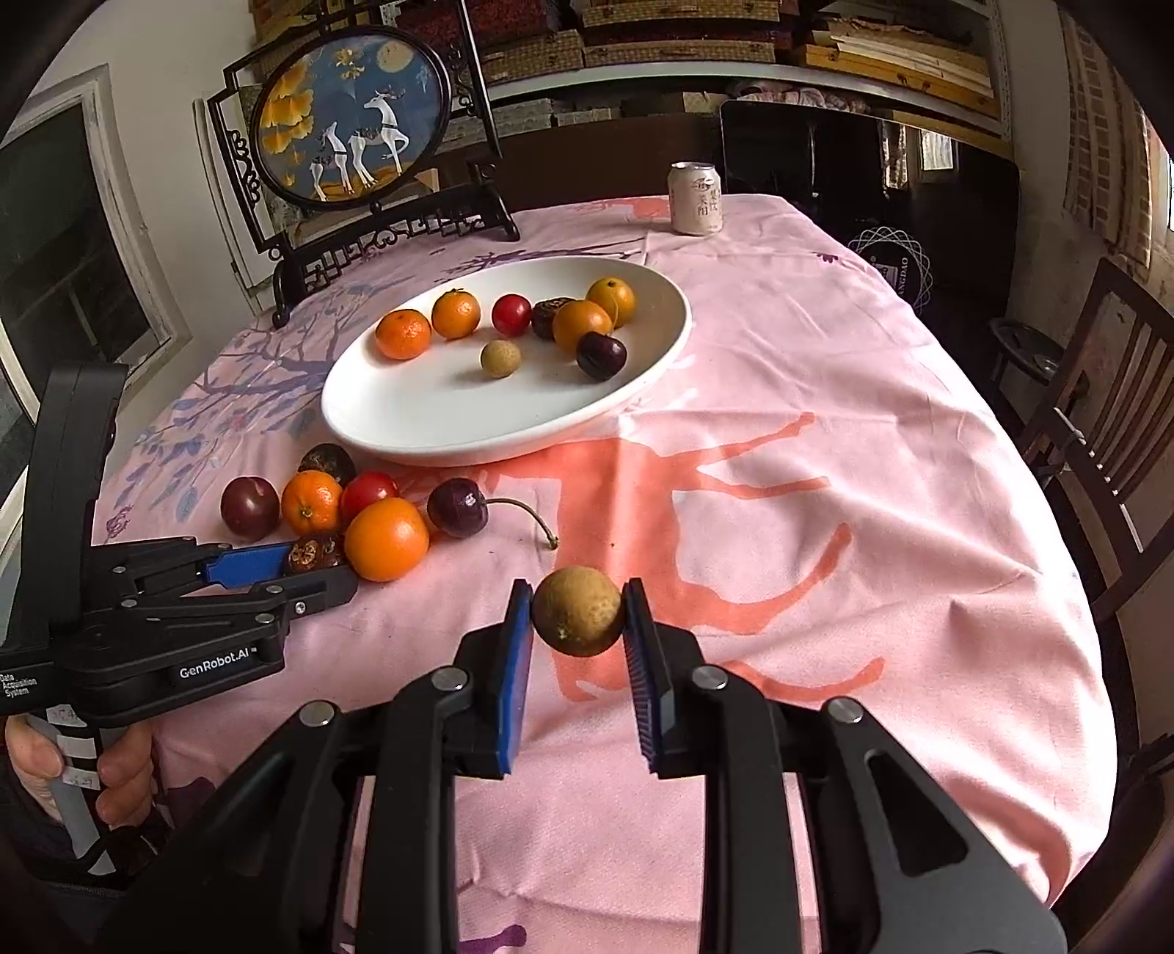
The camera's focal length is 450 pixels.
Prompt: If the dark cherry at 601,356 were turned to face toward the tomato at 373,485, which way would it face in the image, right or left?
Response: Left

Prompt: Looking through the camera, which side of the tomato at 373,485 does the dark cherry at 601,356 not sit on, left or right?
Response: Left

